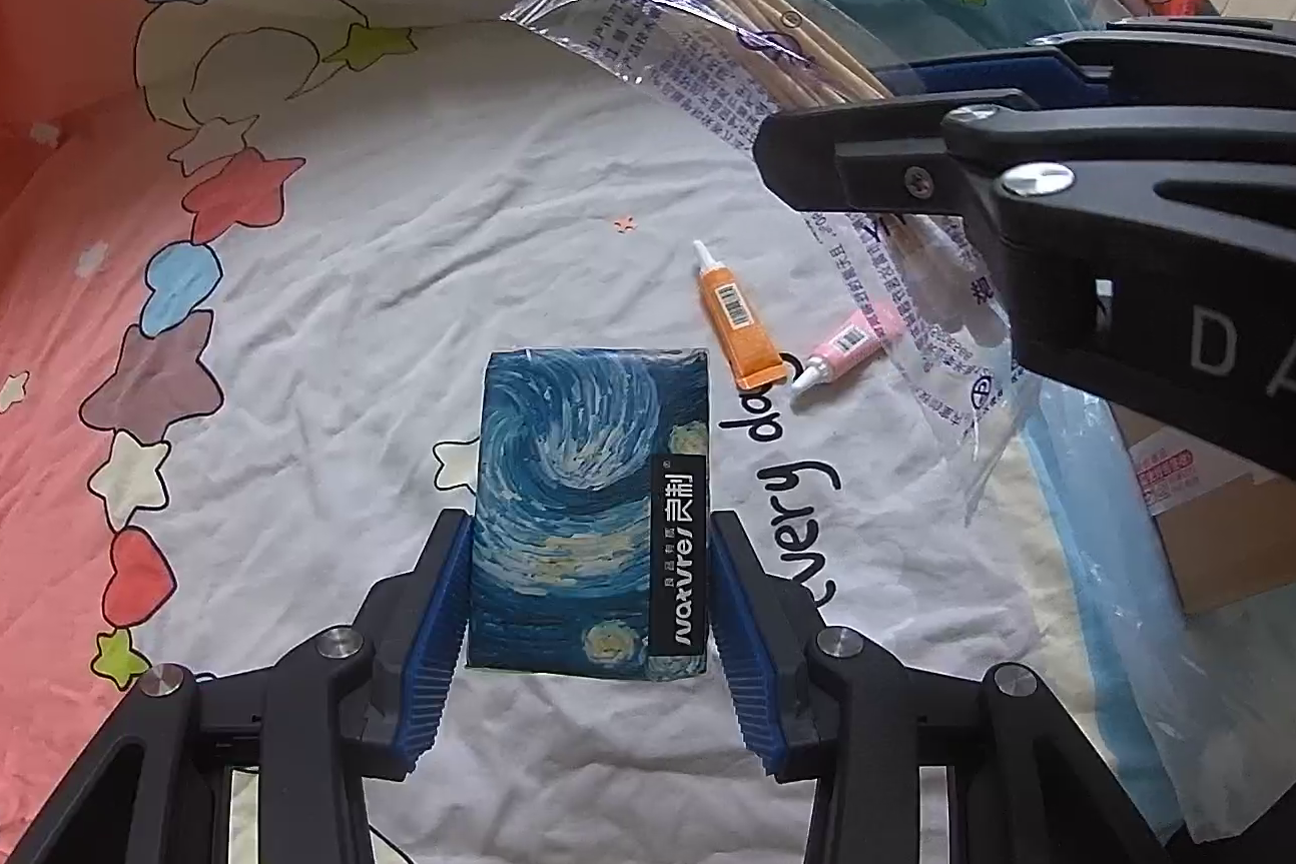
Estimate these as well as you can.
Input: What's the minimum gripper opening that fits around the blue swirl-print tissue pack located at [591, 507]?
Output: Around 4.3 cm
Input: Please compare the blue swirl-print tissue pack located at [591, 507] and the pink tube located at [846, 351] and say which is nearer to the camera.
Output: The blue swirl-print tissue pack
Input: Give me the direct distance from the blue swirl-print tissue pack located at [591, 507] to the pink tube located at [846, 351].
Output: Around 19.8 cm
Input: please estimate depth for the orange tube located at [736, 321]
Output: Around 27.0 cm
